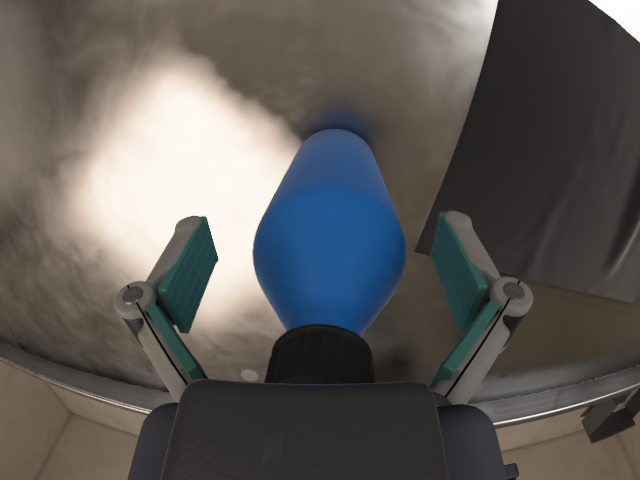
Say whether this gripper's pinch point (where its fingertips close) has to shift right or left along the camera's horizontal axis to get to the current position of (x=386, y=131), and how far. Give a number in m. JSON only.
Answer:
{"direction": "right", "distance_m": 0.053}

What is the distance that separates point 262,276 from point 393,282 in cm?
5.1

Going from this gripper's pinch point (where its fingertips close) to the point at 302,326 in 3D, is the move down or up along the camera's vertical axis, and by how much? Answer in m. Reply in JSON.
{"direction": "down", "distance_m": 0.025}

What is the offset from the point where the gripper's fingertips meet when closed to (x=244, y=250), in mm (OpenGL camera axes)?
(-75, -12, -175)

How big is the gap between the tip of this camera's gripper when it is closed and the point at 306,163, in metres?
0.046

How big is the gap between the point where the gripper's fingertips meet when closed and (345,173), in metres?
0.029

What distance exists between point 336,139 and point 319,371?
0.168 meters

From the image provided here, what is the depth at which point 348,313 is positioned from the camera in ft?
0.314

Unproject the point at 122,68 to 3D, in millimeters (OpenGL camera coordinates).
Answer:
(-180, 156, -228)

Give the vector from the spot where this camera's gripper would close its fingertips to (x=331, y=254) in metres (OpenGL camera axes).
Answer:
(0.003, -0.007, 0.031)

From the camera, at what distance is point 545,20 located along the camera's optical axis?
184mm

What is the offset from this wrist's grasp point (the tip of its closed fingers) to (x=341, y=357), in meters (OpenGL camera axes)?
(0.004, -0.031, 0.061)

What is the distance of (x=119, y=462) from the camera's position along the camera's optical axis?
2148 millimetres

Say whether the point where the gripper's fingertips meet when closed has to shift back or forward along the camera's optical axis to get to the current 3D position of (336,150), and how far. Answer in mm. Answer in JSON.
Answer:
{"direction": "forward", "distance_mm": 41}

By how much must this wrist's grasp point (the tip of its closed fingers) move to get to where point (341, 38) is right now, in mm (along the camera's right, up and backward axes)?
(15, 153, -79)

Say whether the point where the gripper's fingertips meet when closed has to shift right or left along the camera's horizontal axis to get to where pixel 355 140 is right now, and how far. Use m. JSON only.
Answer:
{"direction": "right", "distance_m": 0.024}

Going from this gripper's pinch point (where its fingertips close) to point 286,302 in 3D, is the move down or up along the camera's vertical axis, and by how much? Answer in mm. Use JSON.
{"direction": "down", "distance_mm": 22}

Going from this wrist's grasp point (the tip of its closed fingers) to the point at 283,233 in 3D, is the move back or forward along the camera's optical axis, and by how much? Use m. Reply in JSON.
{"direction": "back", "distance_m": 0.020}

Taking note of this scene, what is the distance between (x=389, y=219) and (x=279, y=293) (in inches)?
2.01

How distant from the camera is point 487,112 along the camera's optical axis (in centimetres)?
23.2
